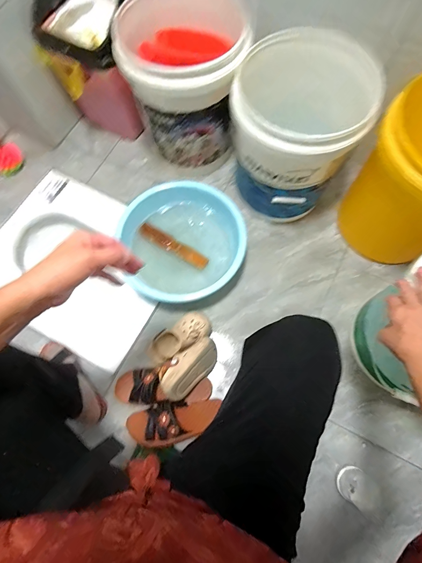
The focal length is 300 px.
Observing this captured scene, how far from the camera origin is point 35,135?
1.078m

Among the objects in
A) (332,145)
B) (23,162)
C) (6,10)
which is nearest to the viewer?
(332,145)

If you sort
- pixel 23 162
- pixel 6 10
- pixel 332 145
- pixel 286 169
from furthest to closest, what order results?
1. pixel 23 162
2. pixel 6 10
3. pixel 286 169
4. pixel 332 145

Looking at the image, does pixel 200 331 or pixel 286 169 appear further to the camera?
pixel 200 331

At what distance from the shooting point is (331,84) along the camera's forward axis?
0.715 metres

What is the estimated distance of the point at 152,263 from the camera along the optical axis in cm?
84.0

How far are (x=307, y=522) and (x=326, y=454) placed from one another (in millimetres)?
142

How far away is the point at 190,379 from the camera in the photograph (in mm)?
682

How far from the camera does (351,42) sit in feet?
2.125

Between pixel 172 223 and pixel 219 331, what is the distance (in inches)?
13.76

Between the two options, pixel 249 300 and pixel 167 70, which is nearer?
pixel 167 70

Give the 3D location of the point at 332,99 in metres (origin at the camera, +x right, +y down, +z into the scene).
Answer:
(0.297, -0.446, 0.737)

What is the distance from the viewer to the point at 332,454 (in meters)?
0.696

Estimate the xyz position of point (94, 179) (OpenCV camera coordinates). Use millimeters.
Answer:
(-377, -331, 973)

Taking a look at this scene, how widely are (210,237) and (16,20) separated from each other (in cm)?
73.0

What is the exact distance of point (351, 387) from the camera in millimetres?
734

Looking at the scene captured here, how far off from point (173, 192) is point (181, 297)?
0.303 metres

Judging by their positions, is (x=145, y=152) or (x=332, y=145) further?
(x=145, y=152)

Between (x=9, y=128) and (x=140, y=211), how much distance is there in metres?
0.599

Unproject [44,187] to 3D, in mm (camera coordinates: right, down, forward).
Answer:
(-530, -300, 955)

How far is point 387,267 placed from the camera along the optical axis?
81.5 cm

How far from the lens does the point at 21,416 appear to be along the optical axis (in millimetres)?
592

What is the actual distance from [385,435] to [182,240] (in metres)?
0.725
